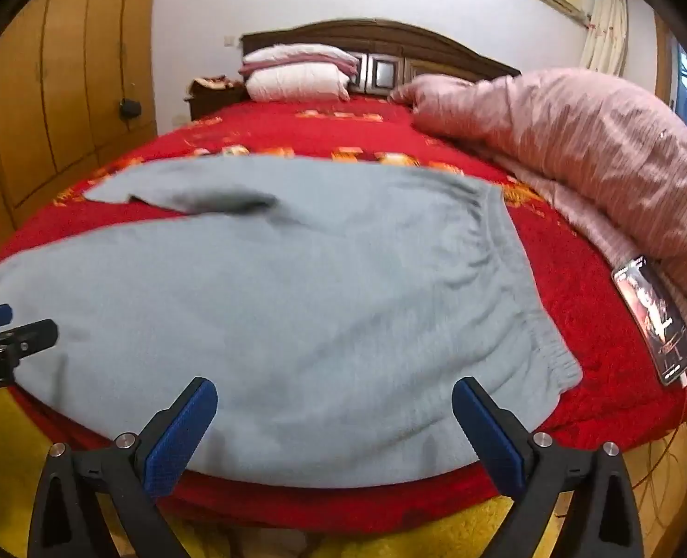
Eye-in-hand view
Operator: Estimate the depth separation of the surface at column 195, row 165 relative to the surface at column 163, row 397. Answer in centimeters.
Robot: 17.1 cm
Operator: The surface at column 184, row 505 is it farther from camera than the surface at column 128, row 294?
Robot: No
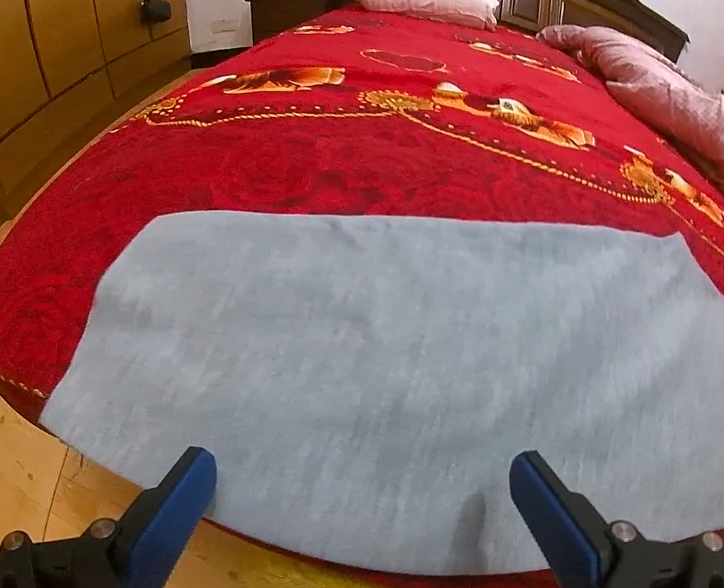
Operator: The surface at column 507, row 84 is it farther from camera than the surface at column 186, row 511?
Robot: Yes
